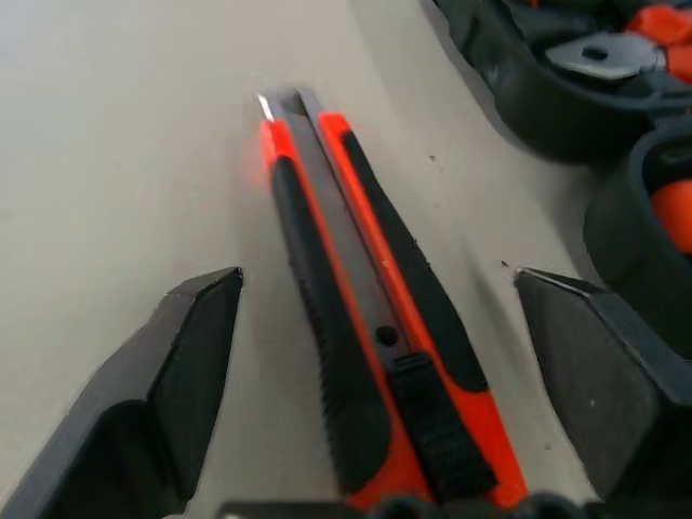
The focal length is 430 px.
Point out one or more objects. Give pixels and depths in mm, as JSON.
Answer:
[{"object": "orange-black utility knife", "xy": [368, 356], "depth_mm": 95}]

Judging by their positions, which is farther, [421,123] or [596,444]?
[421,123]

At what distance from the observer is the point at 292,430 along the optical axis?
0.097 metres

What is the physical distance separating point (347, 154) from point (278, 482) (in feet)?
0.290

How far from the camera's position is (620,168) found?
122 millimetres

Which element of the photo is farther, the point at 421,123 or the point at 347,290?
the point at 421,123

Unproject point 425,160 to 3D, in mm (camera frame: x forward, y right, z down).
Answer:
(145, 27, -34)

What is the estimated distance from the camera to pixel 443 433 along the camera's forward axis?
0.085m

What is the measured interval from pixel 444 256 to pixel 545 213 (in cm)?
4.1

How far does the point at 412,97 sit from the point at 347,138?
0.152 ft

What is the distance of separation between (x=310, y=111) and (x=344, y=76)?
0.030 meters

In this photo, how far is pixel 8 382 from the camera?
9.6 cm

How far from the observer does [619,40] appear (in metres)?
0.144

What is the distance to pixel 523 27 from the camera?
0.145 meters

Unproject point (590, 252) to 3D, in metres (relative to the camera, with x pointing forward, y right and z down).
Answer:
(0.130, 0.076, -0.002)

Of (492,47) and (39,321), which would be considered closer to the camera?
(39,321)

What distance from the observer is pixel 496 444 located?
8.5cm

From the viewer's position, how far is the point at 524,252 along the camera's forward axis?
0.131 m
